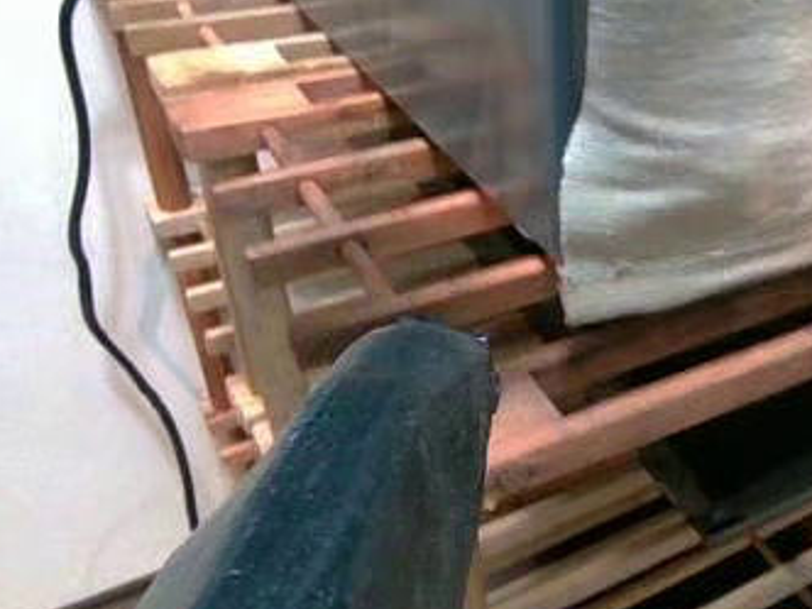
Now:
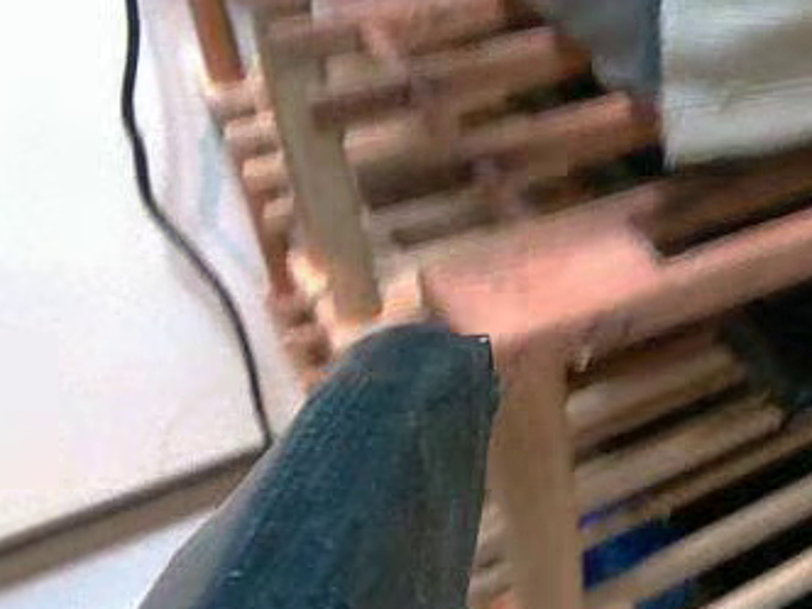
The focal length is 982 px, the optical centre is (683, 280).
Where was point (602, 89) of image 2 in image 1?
[519, 248]
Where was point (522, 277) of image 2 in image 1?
hidden
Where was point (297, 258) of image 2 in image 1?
[235, 383]
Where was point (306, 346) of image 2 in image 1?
[243, 459]
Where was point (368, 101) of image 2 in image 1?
[304, 257]
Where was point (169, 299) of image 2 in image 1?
[107, 415]
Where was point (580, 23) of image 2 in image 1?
[500, 189]
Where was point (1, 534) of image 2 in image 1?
out of view
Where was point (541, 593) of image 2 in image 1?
out of view
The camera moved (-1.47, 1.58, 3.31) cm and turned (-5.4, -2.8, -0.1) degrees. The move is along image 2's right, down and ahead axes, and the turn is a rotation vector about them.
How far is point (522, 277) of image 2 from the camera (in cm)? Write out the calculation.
In image 1: hidden, so can't triangulate
Depth by eye ≈ 23.1 cm
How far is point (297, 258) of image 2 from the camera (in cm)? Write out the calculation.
In image 1: (235, 383)
Lens distortion: small
Corrected for the turn = (235, 383) rotated by (5.4, 2.8, 0.1) degrees = (294, 288)
Shift in y = 288 − 258 = 30 px
Pixels from centre = 288 − 280 = 8 px
Depth = (focal length × move down − pixels from centre × move ahead) ÷ shift = (982 × 1.58 − 8 × 3.31) ÷ 30 = (1551.56 − 26.48) ÷ 30 = 1525.08 ÷ 30 = 50.8 cm
